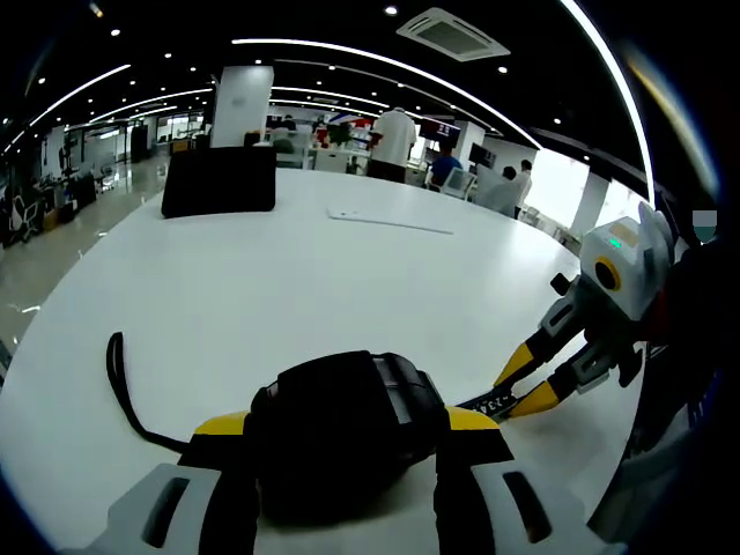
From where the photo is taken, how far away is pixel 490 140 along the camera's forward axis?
5.315 meters

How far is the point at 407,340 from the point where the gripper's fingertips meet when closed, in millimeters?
112

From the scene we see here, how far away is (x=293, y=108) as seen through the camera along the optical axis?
5.035 m

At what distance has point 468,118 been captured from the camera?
4.706 metres

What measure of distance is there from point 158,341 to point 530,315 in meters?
0.454

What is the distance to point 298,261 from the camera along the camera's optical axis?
0.952 ft

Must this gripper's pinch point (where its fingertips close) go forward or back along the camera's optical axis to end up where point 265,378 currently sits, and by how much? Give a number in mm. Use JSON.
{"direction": "forward", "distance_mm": 41}

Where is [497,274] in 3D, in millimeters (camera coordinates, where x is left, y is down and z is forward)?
(-259, -27, 396)

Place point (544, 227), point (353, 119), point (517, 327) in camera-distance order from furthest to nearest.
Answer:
point (353, 119) > point (544, 227) > point (517, 327)

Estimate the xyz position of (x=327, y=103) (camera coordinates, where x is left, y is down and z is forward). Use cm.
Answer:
(76.9, -493.4, 509.1)

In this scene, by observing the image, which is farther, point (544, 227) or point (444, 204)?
point (544, 227)

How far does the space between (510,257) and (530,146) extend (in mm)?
6603

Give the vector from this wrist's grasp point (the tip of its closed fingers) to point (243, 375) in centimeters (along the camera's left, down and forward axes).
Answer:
(8.4, 0.3, 3.8)

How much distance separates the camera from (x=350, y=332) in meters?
0.213

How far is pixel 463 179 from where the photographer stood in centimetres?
280.1

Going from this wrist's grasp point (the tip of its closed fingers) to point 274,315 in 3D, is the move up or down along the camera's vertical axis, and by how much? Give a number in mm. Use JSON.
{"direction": "up", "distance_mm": 36}

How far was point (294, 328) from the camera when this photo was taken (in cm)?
20.2

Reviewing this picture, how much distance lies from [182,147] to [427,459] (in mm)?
6348

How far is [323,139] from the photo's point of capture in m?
3.309

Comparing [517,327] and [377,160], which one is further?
[377,160]

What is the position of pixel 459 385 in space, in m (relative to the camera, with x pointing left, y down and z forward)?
(-0.087, 0.081, 0.183)

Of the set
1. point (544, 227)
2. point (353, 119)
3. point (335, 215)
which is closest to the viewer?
point (335, 215)

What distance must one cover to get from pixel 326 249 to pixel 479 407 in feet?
0.869

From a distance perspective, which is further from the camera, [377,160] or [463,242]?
[377,160]

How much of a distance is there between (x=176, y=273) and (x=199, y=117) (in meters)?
6.194

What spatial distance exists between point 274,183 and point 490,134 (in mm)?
7333

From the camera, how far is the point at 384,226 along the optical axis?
1.495 ft
